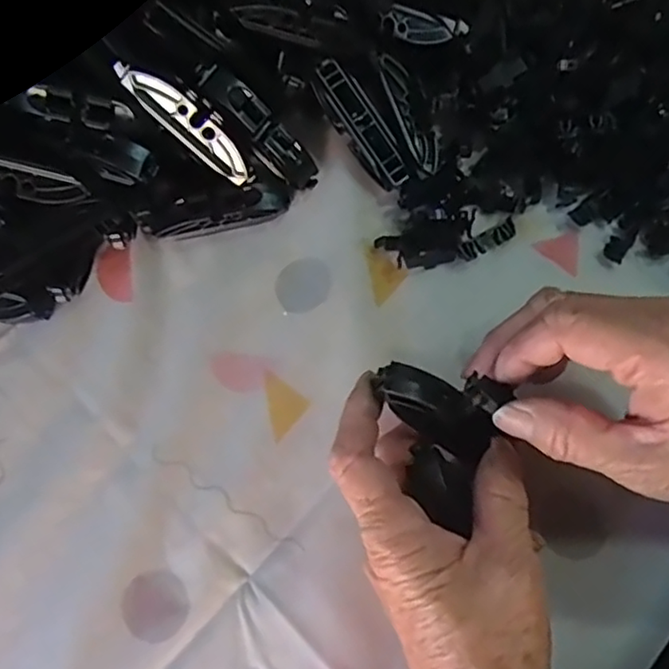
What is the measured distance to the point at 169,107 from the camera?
12.32 inches

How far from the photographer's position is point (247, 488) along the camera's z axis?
0.31m

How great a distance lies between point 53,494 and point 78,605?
5.5 centimetres

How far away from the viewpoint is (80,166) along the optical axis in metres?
0.32

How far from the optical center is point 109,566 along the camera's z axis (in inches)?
12.13

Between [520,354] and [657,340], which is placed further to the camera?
[520,354]

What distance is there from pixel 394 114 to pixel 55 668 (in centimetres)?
32.3

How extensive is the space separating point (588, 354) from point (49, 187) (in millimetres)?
261

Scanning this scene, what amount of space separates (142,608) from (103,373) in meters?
0.12

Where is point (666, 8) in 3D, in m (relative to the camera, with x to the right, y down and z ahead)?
(0.184, -0.181, 0.354)

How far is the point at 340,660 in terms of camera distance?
28.9 centimetres

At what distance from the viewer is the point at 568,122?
1.117ft

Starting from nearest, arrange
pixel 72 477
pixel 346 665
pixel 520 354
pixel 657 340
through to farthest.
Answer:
pixel 657 340 → pixel 520 354 → pixel 346 665 → pixel 72 477

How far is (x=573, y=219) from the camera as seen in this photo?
345 mm

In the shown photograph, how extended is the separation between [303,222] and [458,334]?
0.10 meters

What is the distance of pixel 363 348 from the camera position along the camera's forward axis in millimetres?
330

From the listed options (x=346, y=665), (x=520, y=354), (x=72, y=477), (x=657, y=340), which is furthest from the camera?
(x=72, y=477)

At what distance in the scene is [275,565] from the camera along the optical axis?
30.4 centimetres

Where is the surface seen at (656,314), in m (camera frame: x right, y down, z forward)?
(0.117, -0.007, 0.231)

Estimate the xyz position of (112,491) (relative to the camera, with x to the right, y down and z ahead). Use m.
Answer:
(-0.110, 0.078, 0.316)

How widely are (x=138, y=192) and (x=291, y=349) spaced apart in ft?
0.37

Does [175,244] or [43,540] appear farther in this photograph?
[175,244]
